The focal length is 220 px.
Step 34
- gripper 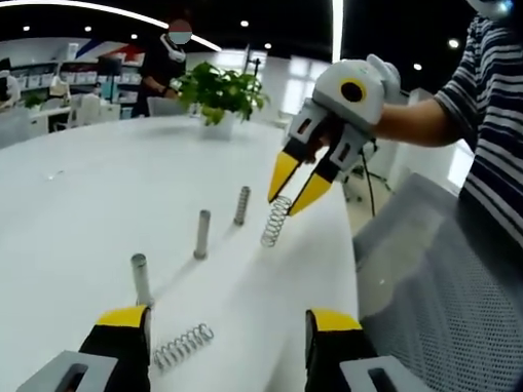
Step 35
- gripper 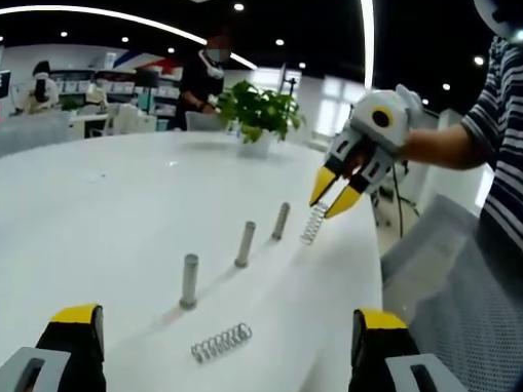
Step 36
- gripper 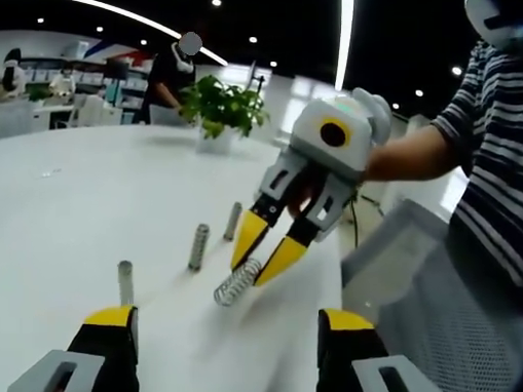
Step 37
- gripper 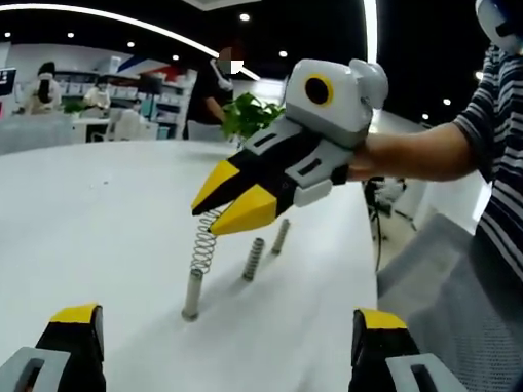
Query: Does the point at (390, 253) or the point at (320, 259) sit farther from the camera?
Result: the point at (390, 253)
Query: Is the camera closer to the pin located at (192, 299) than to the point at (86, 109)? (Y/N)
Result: Y
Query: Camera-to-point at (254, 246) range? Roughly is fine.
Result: approximately 10 in
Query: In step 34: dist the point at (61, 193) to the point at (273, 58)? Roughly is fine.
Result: approximately 191 in
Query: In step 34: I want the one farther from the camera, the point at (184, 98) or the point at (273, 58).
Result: the point at (273, 58)
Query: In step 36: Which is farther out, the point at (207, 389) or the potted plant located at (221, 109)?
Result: the potted plant located at (221, 109)
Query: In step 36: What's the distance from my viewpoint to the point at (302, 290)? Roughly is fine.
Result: approximately 10 in
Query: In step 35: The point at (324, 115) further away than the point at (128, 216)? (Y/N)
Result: Y
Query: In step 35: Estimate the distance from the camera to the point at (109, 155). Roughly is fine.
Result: approximately 23 in
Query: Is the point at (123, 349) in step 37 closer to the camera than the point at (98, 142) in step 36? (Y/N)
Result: Y
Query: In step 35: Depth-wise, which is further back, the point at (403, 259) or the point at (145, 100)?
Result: the point at (145, 100)
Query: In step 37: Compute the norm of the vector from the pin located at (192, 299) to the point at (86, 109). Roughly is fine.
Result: approximately 135 in
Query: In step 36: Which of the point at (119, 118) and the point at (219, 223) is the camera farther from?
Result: the point at (119, 118)
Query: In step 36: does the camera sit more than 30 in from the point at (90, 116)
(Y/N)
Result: Y
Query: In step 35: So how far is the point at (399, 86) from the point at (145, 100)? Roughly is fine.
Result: approximately 155 in
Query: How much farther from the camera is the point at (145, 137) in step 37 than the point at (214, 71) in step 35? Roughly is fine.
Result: 46 in
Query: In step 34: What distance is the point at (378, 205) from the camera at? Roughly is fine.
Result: approximately 119 in
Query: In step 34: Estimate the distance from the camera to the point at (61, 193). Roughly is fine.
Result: approximately 10 in
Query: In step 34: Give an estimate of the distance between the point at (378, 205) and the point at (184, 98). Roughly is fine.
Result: approximately 122 in
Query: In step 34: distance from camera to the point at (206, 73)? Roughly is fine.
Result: approximately 31 in
